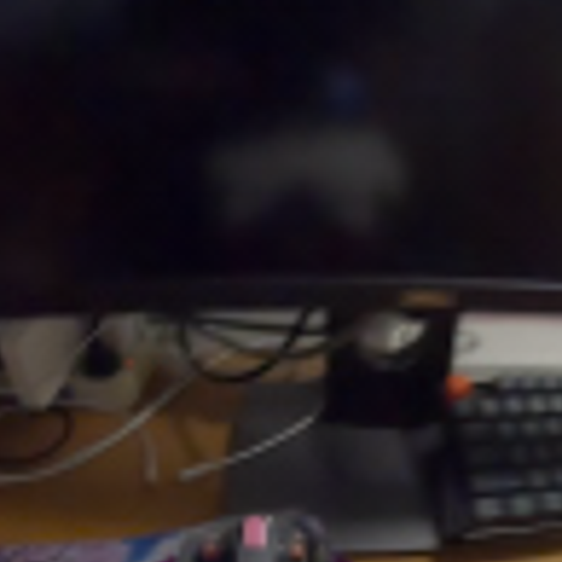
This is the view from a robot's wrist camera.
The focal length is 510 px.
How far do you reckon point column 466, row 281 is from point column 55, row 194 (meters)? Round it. 0.21 m.
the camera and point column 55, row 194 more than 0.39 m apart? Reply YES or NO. NO.
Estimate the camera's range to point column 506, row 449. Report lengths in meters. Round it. 0.31 m.
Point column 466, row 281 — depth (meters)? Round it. 0.25 m.
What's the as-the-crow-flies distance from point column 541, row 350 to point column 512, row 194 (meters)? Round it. 0.27 m.
